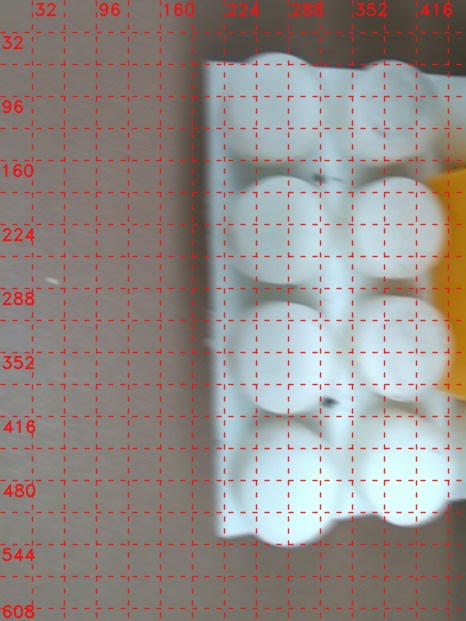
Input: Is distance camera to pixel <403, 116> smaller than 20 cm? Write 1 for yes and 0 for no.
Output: 1
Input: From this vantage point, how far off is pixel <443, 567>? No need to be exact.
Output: 18 cm
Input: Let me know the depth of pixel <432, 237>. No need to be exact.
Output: 15 cm
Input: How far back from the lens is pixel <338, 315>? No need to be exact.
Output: 16 cm
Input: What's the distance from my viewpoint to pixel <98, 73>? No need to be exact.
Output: 16 cm
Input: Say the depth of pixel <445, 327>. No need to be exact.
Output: 15 cm
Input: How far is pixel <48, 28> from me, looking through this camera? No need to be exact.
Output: 15 cm
